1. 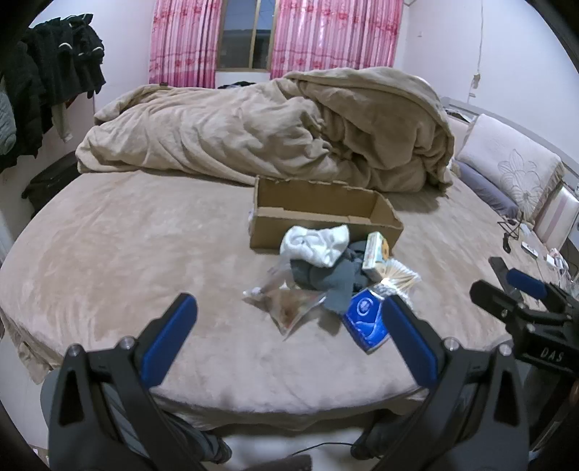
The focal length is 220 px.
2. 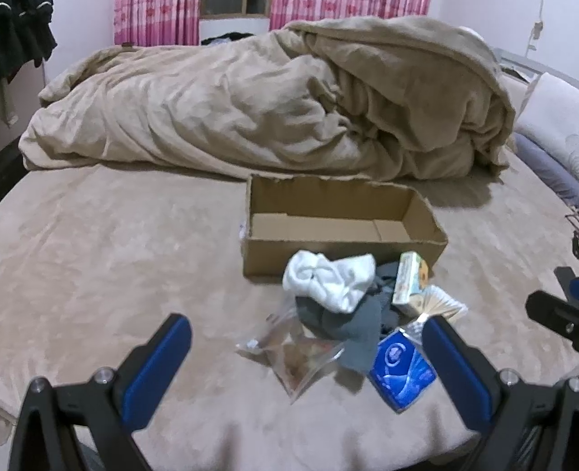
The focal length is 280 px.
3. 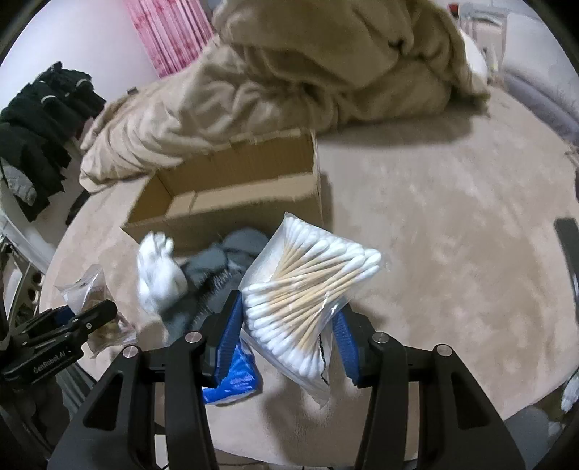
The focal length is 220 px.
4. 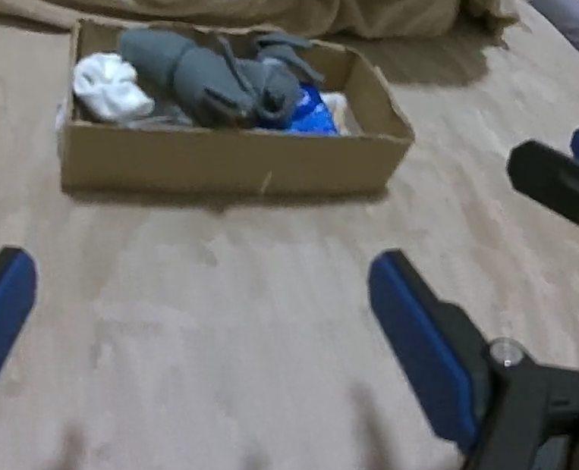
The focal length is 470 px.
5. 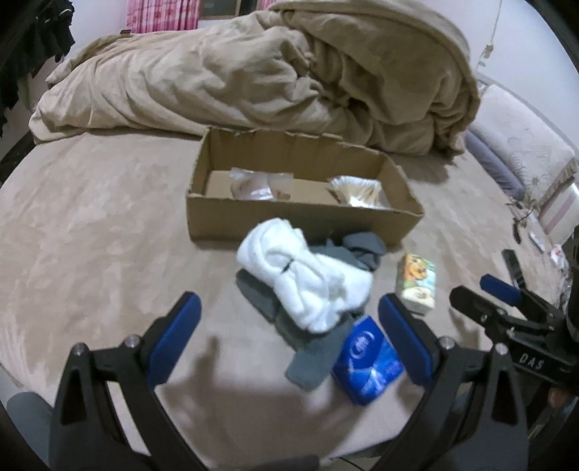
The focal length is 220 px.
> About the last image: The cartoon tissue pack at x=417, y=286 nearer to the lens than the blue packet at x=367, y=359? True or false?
false
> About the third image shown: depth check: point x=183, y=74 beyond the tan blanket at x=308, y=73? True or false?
true
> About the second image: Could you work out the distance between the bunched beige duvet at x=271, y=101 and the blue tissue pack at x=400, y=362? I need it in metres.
0.413
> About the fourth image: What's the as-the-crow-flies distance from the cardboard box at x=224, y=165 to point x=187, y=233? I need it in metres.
0.052
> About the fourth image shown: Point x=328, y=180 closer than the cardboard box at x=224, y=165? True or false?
false
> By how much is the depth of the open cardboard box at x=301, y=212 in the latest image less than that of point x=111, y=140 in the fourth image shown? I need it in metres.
0.062
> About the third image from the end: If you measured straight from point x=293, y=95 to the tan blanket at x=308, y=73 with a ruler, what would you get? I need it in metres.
0.064
